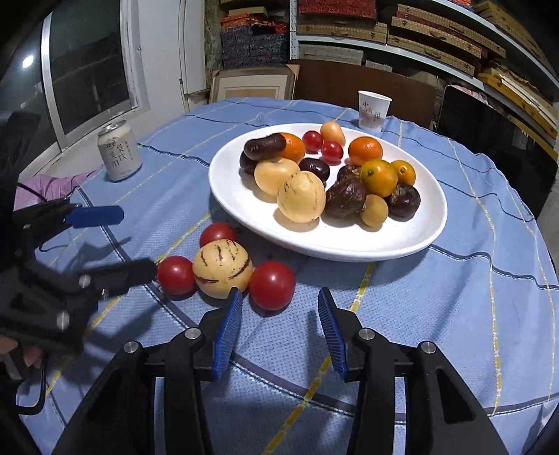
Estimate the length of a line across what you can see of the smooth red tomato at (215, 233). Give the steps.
True size ≈ 2.7 cm
Edge pixels: (200, 236), (234, 230)
Apparent size = √((234 − 200)² + (236 − 230)²) = 35 px
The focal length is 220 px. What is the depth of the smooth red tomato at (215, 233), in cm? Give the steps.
Distance from the camera = focal length × true size ÷ apparent size = 220 × 2.7 ÷ 35 = 17.0 cm
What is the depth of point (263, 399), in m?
0.102
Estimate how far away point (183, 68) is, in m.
1.010
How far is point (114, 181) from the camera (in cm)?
27.3
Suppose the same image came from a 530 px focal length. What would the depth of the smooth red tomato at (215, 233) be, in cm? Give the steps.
Distance from the camera = focal length × true size ÷ apparent size = 530 × 2.7 ÷ 35 = 40.9 cm
